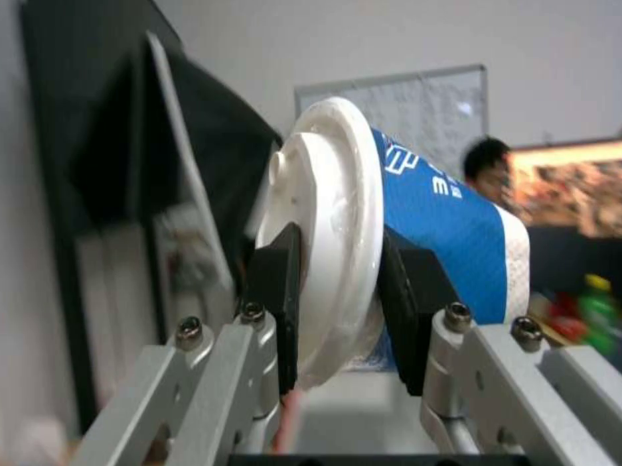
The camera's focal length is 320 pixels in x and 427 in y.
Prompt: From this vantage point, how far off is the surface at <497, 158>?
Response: Seen from the camera, the surface at <497, 158> lies at a depth of 145.7 centimeters.

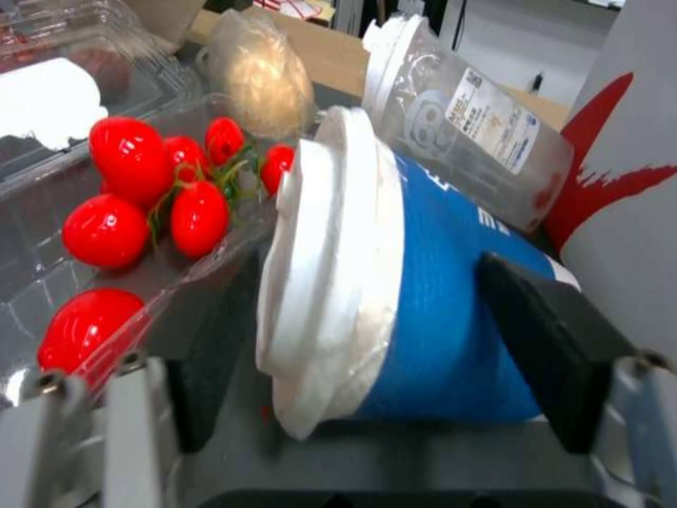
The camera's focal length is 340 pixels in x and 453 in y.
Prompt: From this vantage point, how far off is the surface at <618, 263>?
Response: Seen from the camera, the surface at <618, 263> lies at a depth of 18.2 centimeters.

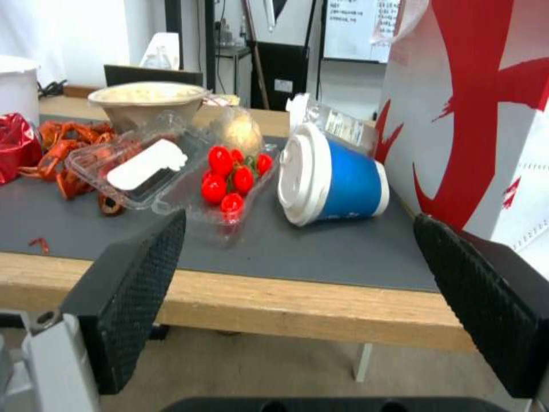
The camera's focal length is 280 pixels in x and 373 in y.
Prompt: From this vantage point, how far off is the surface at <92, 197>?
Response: Seen from the camera, the surface at <92, 197> lies at a depth of 34.7 centimeters.

